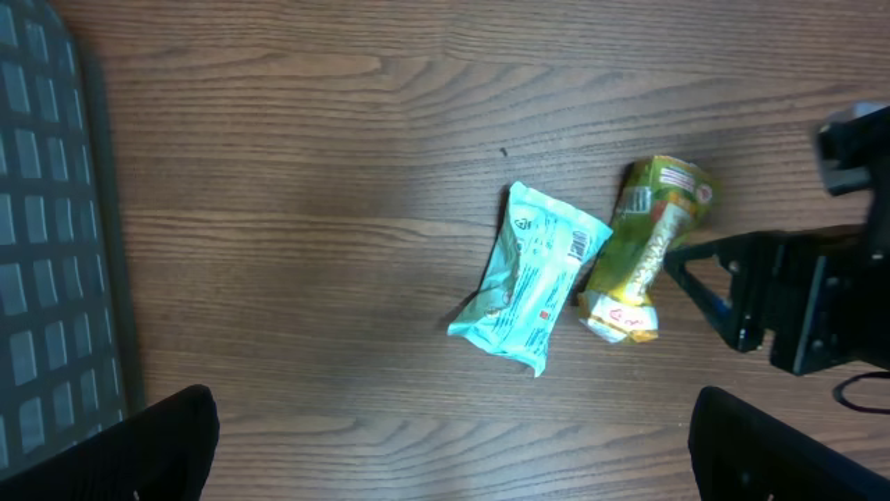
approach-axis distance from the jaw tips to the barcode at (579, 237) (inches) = 9
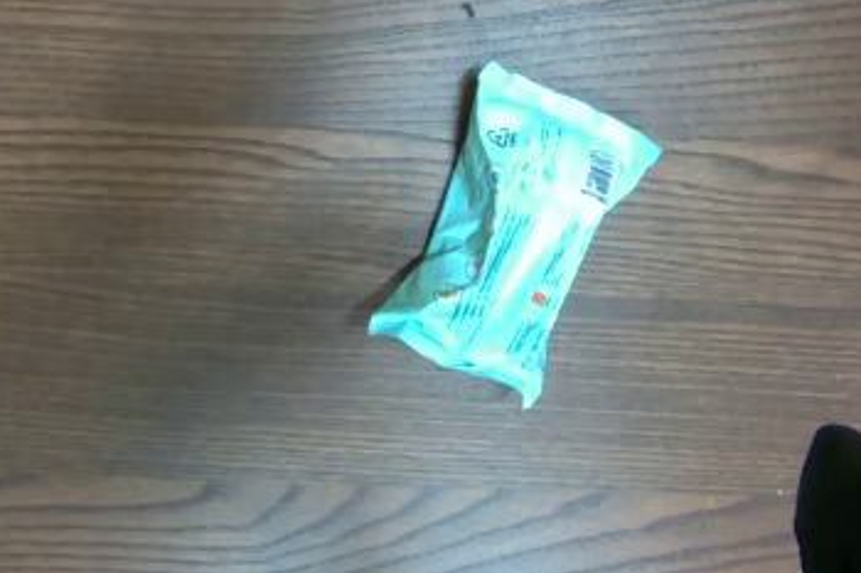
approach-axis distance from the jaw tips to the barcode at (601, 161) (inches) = 9
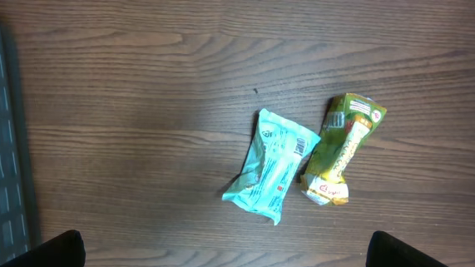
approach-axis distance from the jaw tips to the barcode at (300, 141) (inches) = 9
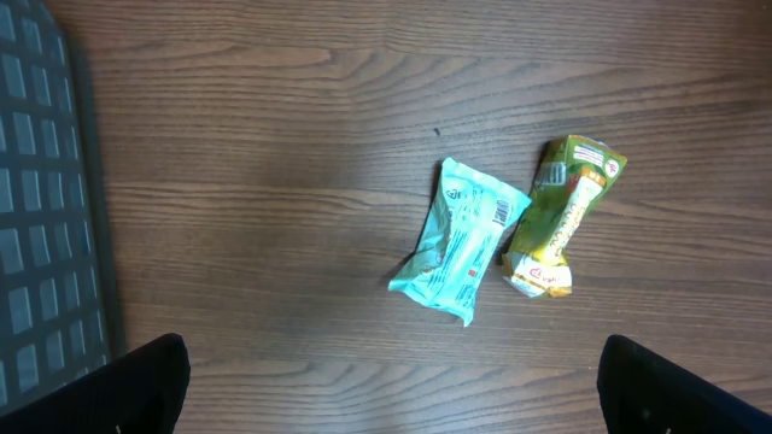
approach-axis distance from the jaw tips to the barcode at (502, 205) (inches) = 9
